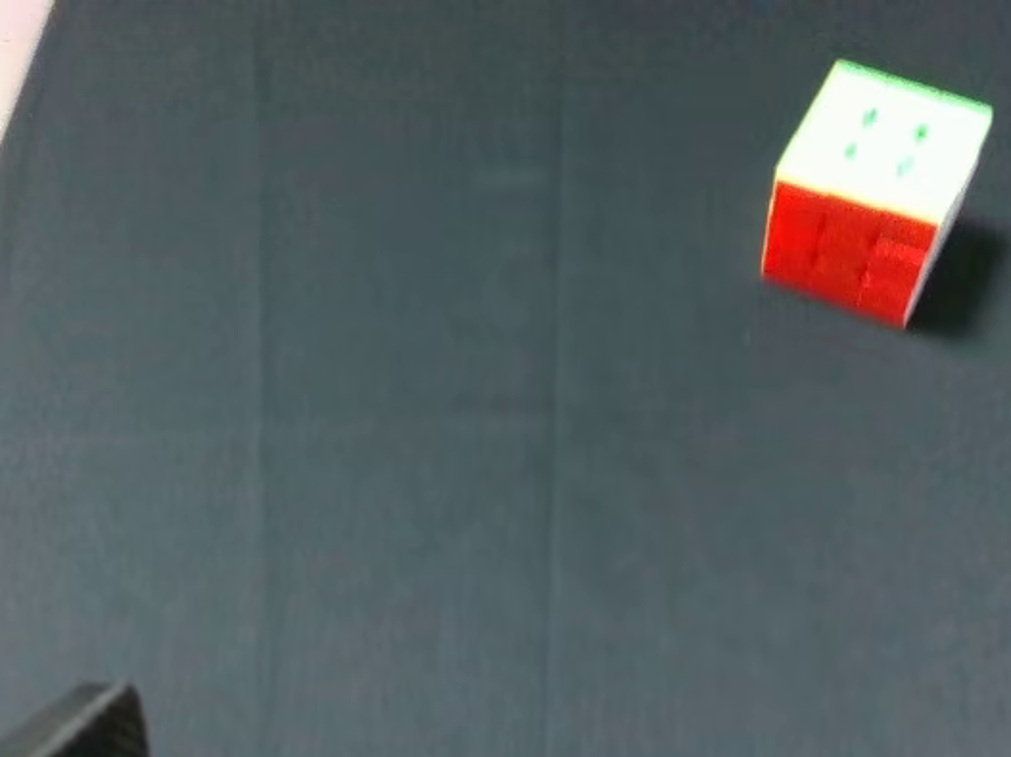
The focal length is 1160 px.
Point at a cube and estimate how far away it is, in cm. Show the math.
Position in the image: (875, 171)
Edges: (783, 155), (951, 220)
Span in the image = √((951 − 783)² + (220 − 155)²) = 180 px
Physical span ≈ 6.0 cm
Depth = focal length × physical span / span in the image = 1160 × 6.0 / 180 = 38.7 cm
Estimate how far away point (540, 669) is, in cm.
38.1
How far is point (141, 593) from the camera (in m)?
0.399
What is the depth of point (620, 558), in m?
0.399
